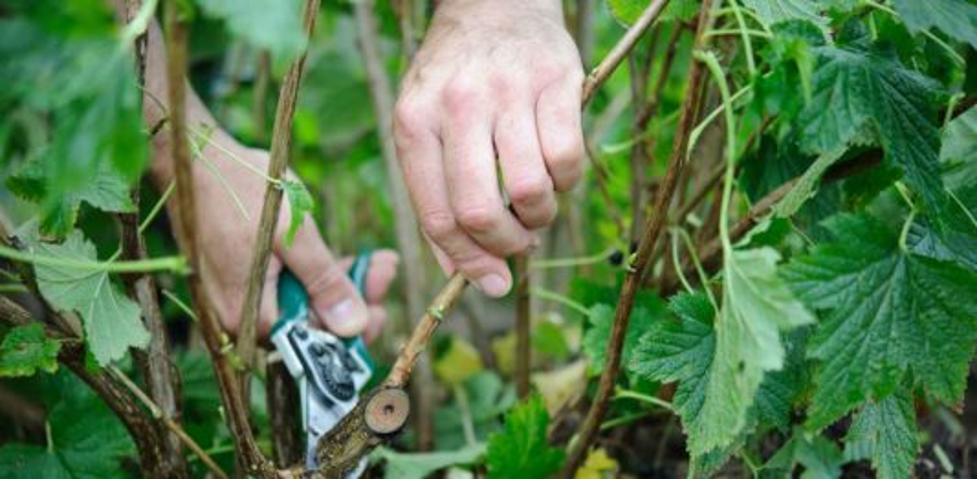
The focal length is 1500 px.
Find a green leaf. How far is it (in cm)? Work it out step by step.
Position in the image: (745, 344)
Edges: (713, 448), (772, 250)
Apparent size = √((772 − 713)² + (448 − 250)²) = 207 px
Real size ≈ 8.3 cm
Depth = focal length × real size / apparent size = 1500 × 8.3 / 207 = 60.1 cm
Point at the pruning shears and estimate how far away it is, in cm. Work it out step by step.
Position in the image: (321, 362)
Edges: (294, 276), (347, 478)
Apparent size = √((347 − 294)² + (478 − 276)²) = 209 px
Real size ≈ 11.0 cm
Depth = focal length × real size / apparent size = 1500 × 11.0 / 209 = 78.9 cm
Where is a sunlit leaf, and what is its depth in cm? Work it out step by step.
Position in the image: (90, 300)
Edges: (44, 243), (129, 347)
Apparent size = √((129 − 44)² + (347 − 243)²) = 134 px
Real size ≈ 6.1 cm
Depth = focal length × real size / apparent size = 1500 × 6.1 / 134 = 68.3 cm
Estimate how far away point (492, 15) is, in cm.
76.2
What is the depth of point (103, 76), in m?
0.526
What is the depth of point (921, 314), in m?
0.640
